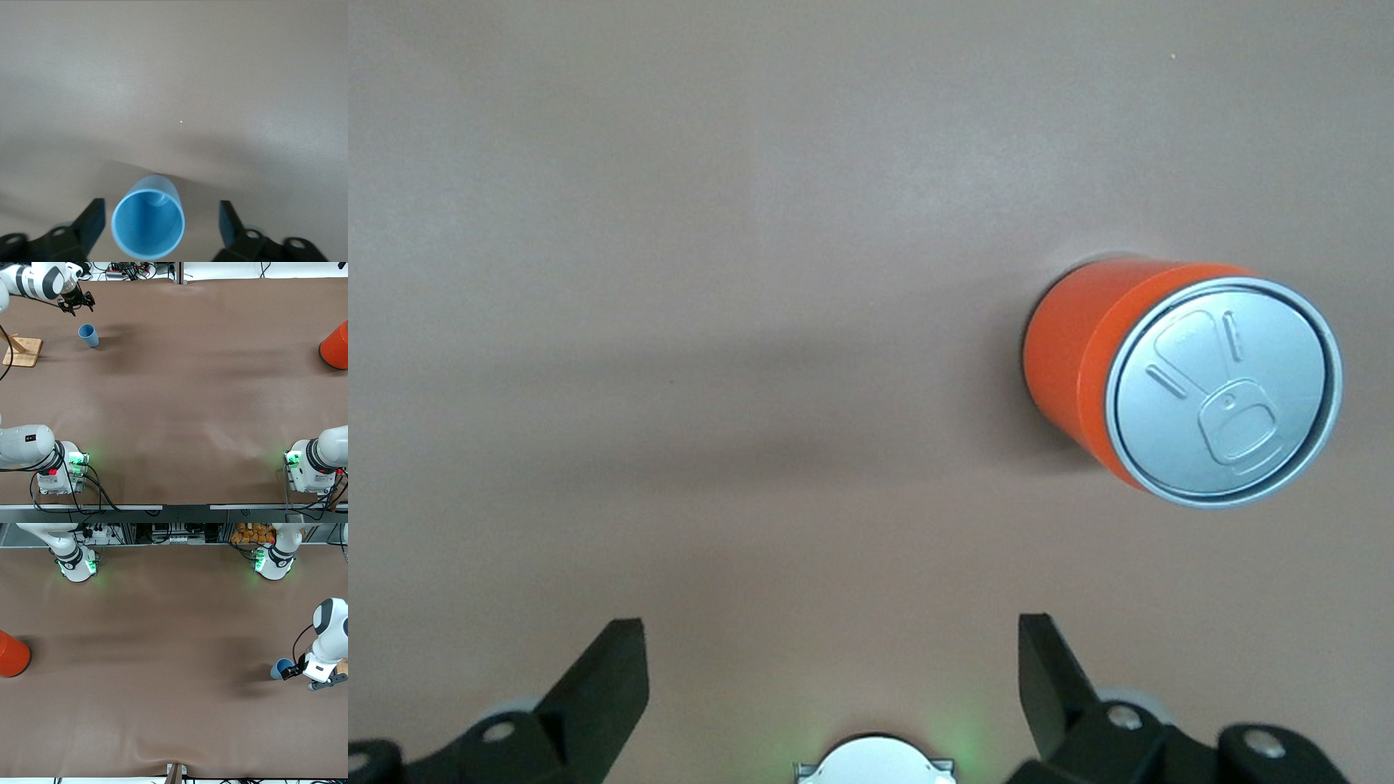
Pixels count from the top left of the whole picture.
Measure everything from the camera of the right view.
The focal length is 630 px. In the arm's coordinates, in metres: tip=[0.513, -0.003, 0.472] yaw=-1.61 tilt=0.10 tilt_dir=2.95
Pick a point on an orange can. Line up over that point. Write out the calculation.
Orange can: pixel (1176, 395)
Going straight down, the gripper lands at: (866, 353)
Offset right in the picture ≈ 0.217 m
Offset up in the picture ≈ 0.000 m
Picture right, in the arm's axes = (cos(yaw), sin(yaw)) = (cos(-1.61), sin(-1.61)) = (-0.039, -0.999)
Picture up, in the arm's axes = (-sin(yaw), cos(yaw)) = (0.999, -0.039)
Move = offset right × picture right + offset up × picture up = 0.217 × (-0.039, -0.999) + 0.000 × (0.999, -0.039) = (-0.008, -0.217) m
New position = tip + move = (0.513, -0.003) + (-0.008, -0.217) = (0.505, -0.220) m
Distance to move = √((-0.008)² + (-0.217)²) = 0.217 m
Lined up before the move (within 0.02 m)? 0.217 ≥ 0.02, so no
